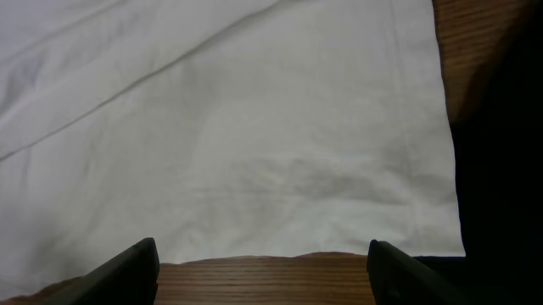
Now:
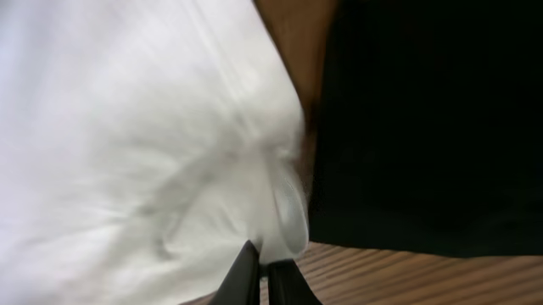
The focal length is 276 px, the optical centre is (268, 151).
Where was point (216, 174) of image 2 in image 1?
[326, 185]
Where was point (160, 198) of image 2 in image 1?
[279, 184]
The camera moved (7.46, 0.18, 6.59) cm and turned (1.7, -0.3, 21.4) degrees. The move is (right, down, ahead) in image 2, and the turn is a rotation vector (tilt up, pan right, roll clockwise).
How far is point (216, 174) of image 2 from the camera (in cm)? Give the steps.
Same point in image 1: (326, 185)
Lens distortion: small
Corrected for the turn = (326, 185) rotated by (-1.7, 0.3, -21.4) degrees = (338, 169)
Disparity in x = 338 - 216 = 122 px
Pixels from centre = 338 - 268 = 70 px
Depth = (focal length * move right - pixels from centre * move ahead) / disparity = (276 * 7.46 - 70 * 6.59) / 122 = (2058.96 - 461.3) / 122 = 1597.66 / 122 = 13.1 cm
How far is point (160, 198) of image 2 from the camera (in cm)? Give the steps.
Same point in image 1: (279, 184)
Lens distortion: small
Corrected for the turn = (279, 184) rotated by (-1.7, 0.3, -21.4) degrees = (293, 186)
Disparity in x = 293 - 160 = 133 px
Pixels from centre = 293 - 268 = 25 px
Depth = (focal length * move right - pixels from centre * move ahead) / disparity = (276 * 7.46 - 25 * 6.59) / 133 = (2058.96 - 164.75) / 133 = 1894.21 / 133 = 14.2 cm
